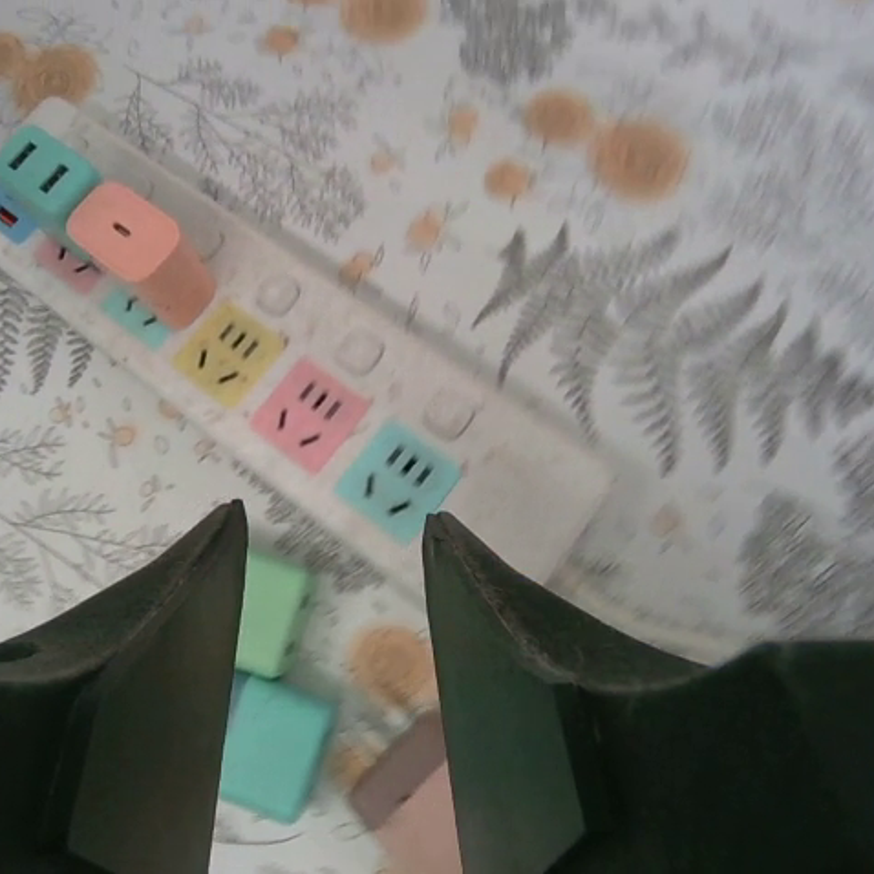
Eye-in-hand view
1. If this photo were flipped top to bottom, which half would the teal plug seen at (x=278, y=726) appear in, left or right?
Left
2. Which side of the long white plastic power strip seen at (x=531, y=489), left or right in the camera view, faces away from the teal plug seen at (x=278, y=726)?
Right
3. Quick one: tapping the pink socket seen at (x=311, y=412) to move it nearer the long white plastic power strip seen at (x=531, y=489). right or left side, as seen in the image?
Left
